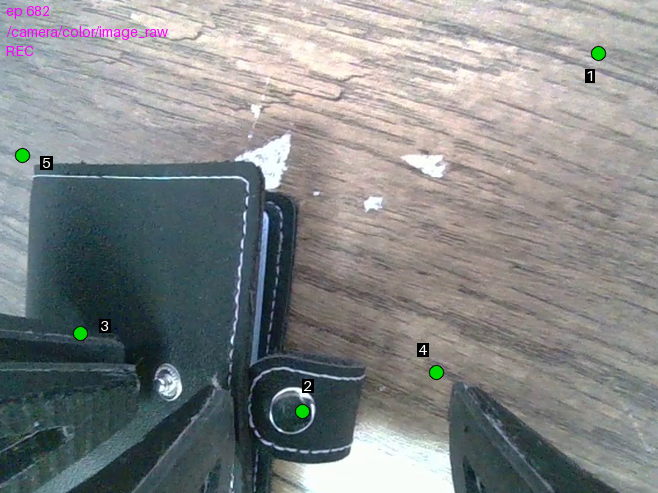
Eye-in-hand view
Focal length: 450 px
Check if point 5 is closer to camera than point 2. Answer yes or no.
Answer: No
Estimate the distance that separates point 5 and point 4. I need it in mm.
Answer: 139 millimeters
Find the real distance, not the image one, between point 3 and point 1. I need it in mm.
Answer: 135 millimeters
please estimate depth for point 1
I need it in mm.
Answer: 102 millimeters
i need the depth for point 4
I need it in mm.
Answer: 112 millimeters
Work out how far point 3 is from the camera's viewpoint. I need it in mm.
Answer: 104 millimeters
